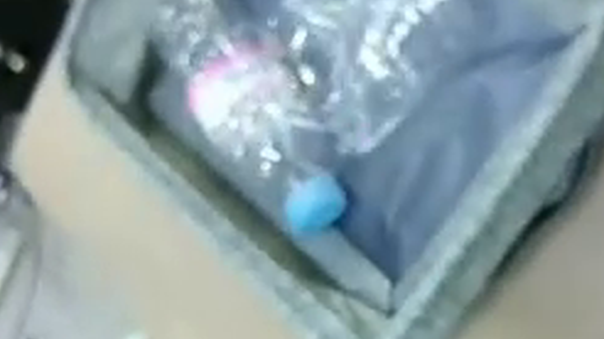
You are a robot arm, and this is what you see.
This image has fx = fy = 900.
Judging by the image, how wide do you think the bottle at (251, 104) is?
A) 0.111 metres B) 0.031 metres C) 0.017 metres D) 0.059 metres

D) 0.059 metres

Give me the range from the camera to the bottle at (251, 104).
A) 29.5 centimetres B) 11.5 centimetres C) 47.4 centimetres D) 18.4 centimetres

C) 47.4 centimetres

